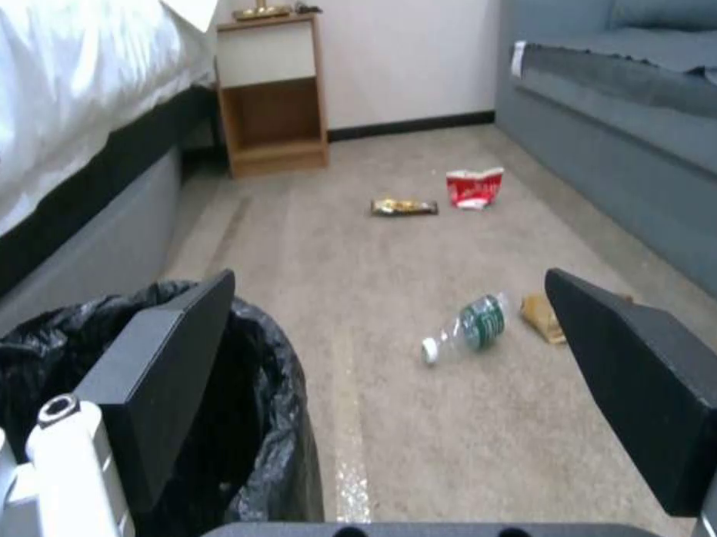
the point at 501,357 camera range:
0.667 m
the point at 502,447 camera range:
0.532 m
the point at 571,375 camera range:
0.622 m
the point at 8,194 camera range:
0.506 m
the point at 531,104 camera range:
1.387 m
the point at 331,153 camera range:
1.713 m
